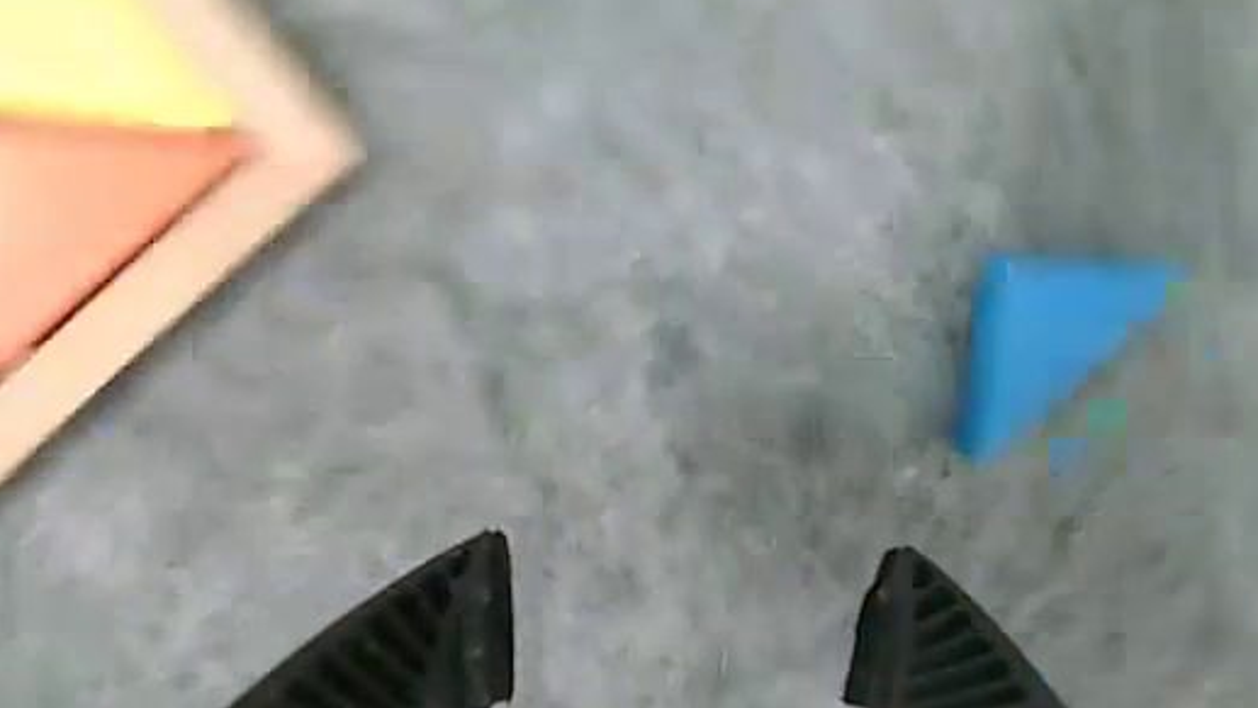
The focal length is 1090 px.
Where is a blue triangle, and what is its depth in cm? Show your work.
Position in the image: (1054, 315)
Endpoints: (986, 270), (1086, 376)
Size in the image = sqrt((1086 - 986)^2 + (376 - 270)^2) = 146 px
True size: about 2.5 cm
Depth = focal length * true size / size in the image = 1090 * 2.5 / 146 = 18.7 cm
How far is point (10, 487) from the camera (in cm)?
17.3
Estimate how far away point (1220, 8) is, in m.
0.185
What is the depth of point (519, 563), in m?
0.190
